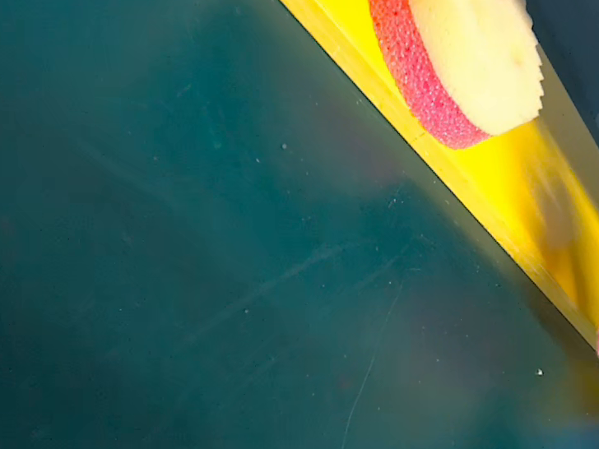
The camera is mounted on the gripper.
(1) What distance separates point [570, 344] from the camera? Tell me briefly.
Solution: In this image, the depth of point [570, 344] is roughly 13.5 inches.
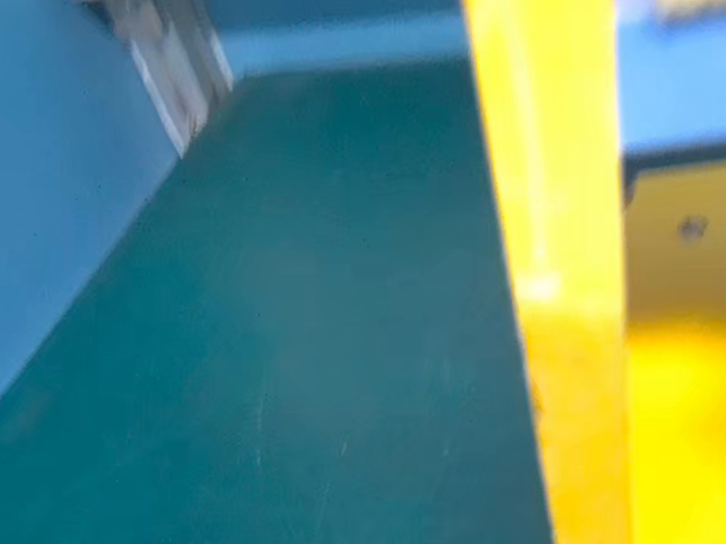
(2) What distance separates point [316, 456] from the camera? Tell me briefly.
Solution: In this image, the depth of point [316, 456] is roughly 9.6 inches.
